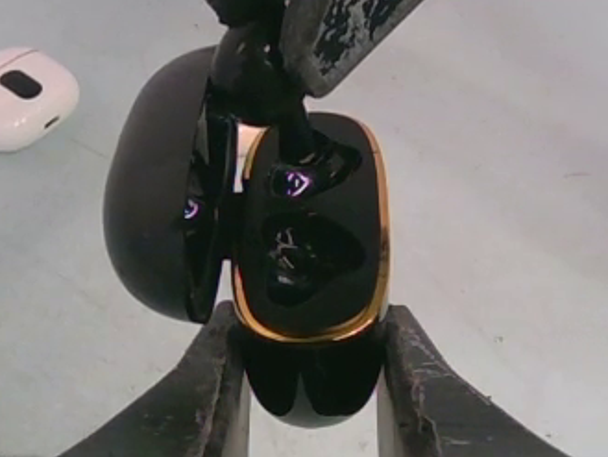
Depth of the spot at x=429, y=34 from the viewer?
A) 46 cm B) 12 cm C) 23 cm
A
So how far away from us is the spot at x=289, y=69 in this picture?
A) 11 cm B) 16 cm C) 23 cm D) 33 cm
A
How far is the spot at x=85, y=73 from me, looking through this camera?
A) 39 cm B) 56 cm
A
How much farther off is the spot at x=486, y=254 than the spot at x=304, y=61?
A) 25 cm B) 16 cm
A
